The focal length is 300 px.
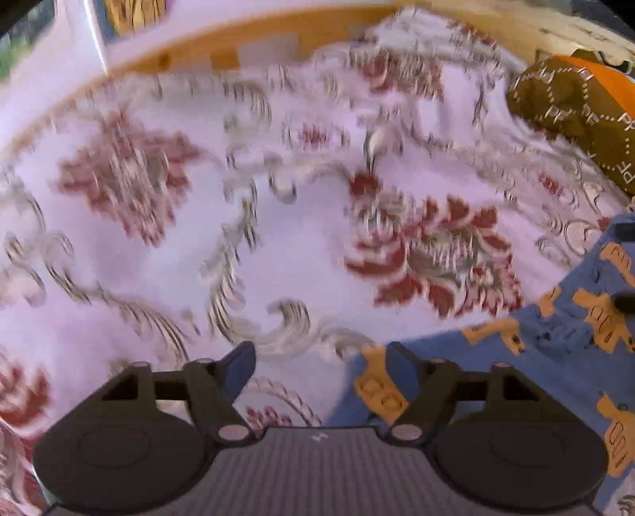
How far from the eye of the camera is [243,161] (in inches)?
10.71

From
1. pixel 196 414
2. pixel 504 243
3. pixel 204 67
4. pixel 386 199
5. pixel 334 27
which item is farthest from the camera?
pixel 334 27

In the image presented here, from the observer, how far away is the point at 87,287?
17.7cm

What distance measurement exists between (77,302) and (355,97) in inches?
14.38

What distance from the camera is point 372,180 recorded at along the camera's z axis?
0.908 ft

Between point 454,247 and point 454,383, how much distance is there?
0.175 meters

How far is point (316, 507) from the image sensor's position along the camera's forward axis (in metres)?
0.038

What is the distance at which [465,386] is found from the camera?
79mm

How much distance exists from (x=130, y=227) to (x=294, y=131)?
0.196m

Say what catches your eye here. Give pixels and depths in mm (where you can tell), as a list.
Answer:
- brown patterned cushion [575, 115]
- wooden bed rail [237, 43]: 393 mm
- floral bedspread [277, 246]: 236 mm

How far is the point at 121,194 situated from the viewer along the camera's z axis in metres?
0.221

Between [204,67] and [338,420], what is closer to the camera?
[338,420]

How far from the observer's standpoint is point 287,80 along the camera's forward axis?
298 mm

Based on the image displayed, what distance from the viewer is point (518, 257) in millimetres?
217

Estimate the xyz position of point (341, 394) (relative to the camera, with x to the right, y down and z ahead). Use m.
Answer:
(0.013, 0.072, 0.167)

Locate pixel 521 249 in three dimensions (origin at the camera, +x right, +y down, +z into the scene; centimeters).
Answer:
(18.3, -2.4, 22.2)

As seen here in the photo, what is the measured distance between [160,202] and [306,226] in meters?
0.140

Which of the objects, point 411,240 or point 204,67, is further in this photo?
point 204,67
